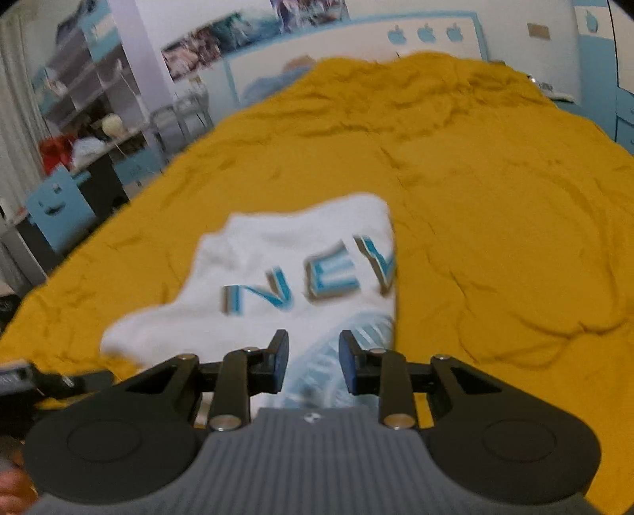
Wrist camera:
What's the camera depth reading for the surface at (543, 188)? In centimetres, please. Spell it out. Thirty-four centimetres
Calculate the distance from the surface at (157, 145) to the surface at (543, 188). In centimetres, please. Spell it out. One hundred ninety-two centimetres
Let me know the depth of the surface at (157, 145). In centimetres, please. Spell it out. One hundred fifty-seven centimetres
